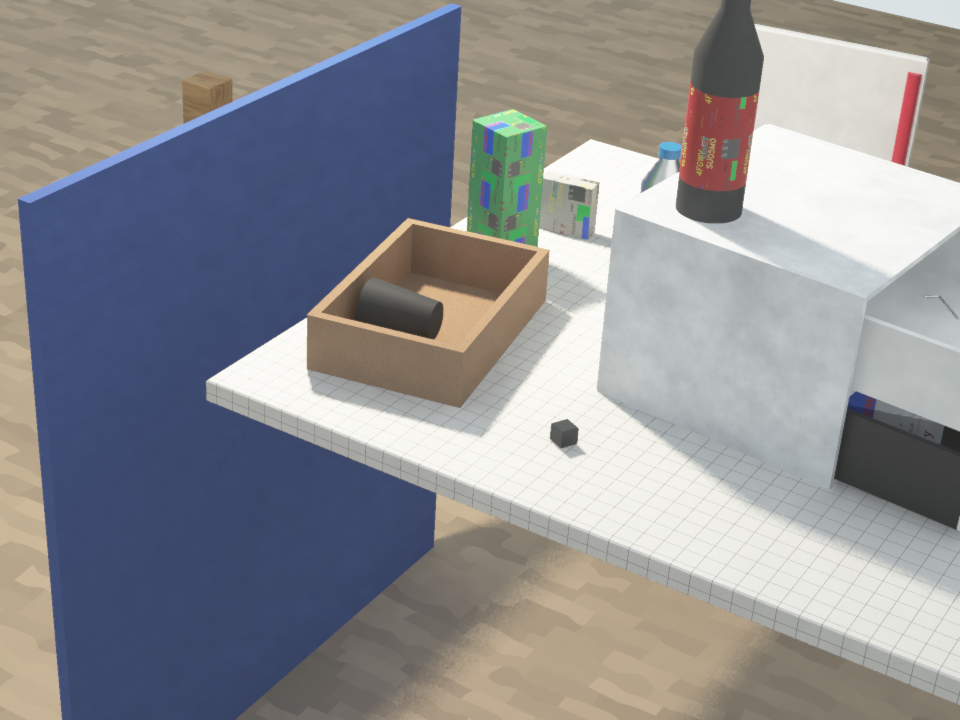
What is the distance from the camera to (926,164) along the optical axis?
5.132m

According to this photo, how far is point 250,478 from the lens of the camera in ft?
8.876

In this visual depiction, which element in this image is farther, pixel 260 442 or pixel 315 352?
pixel 260 442

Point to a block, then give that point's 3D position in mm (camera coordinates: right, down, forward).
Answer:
[564,433], at (95, 83, 1963)

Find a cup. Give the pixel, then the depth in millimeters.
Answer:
(399, 309), 2123 millimeters

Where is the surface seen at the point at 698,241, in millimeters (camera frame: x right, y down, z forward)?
(241, -130, 1914)

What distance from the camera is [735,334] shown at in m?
1.930

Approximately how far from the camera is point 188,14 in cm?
591.8

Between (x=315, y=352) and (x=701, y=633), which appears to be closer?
(x=315, y=352)

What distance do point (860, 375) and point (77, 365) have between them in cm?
101.2

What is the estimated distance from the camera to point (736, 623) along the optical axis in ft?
10.479

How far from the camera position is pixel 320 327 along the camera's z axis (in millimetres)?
2059

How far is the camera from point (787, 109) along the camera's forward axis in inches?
139.93

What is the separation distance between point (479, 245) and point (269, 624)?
36.67 inches

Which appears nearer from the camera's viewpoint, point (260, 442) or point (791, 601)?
point (791, 601)

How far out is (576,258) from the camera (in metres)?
2.396

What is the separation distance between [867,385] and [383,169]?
111.2cm

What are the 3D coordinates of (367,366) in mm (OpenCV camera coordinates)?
(-133, 8, 2060)

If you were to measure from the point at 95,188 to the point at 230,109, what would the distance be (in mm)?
273
